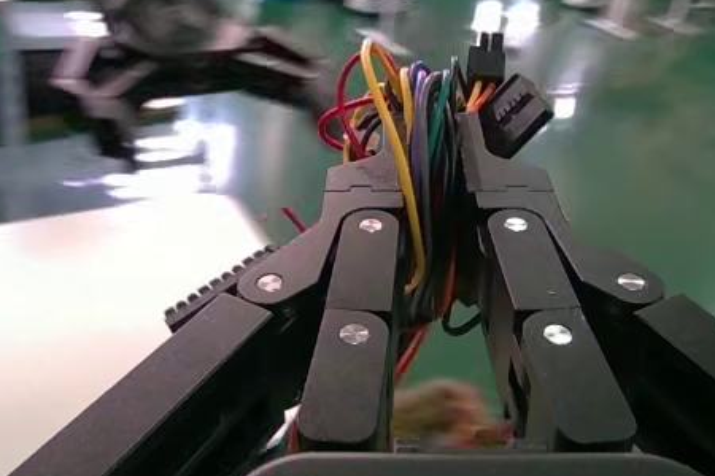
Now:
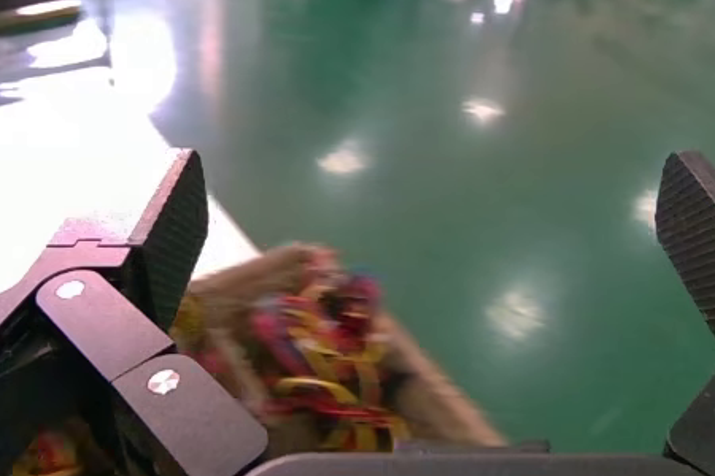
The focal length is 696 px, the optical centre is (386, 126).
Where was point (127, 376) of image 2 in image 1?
on the gripper
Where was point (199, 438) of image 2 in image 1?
on the gripper
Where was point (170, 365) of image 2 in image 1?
on the gripper
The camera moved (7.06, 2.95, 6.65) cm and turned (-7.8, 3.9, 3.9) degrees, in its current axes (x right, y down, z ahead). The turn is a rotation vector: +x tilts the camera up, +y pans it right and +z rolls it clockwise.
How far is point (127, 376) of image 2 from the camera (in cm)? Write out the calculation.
In image 1: it moves with the camera, so can't triangulate
Estimated depth ≈ 7.9 cm
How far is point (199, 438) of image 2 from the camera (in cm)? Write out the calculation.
In image 1: it moves with the camera, so can't triangulate
Estimated depth ≈ 7.2 cm
